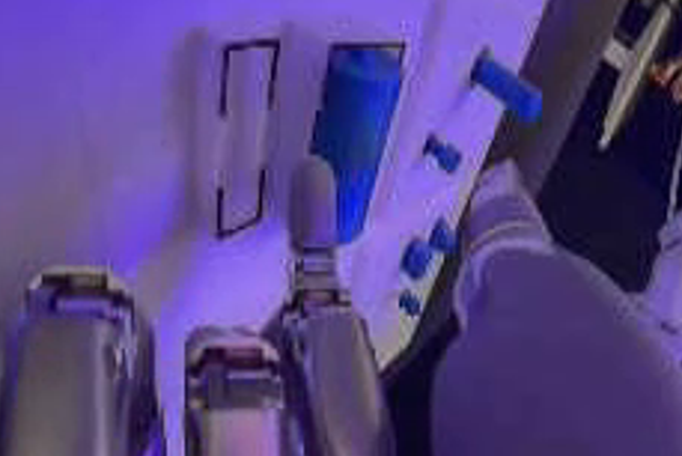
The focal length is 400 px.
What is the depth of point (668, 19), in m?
1.15
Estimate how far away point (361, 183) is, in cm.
14.5
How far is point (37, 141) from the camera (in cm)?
7.3
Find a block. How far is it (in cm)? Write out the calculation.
Location: (355, 126)
Endpoints: (313, 131), (386, 146)
Size in pixels = √((386 - 313)² + (146 - 131)²) = 75 px
Actual size ≈ 2.6 cm
Distance = focal length × actual size / size in pixels = 400 × 2.6 / 75 = 13.9 cm
